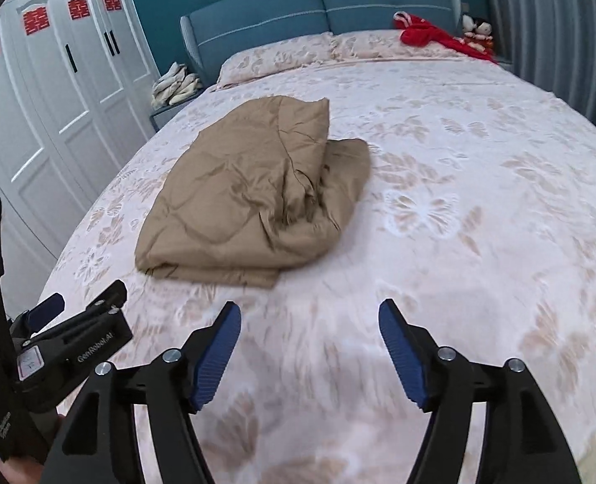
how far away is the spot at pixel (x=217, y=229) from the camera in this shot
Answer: ~10.1 in
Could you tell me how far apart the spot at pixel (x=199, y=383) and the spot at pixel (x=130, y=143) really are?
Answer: ~74.1 in
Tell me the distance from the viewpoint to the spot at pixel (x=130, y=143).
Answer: ~55.2 in
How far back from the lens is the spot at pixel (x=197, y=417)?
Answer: ~7.6 in
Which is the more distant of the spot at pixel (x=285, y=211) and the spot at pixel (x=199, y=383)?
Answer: the spot at pixel (x=285, y=211)
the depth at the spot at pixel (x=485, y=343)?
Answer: ~6.9 in
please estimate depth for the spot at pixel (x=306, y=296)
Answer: ~10.4 in
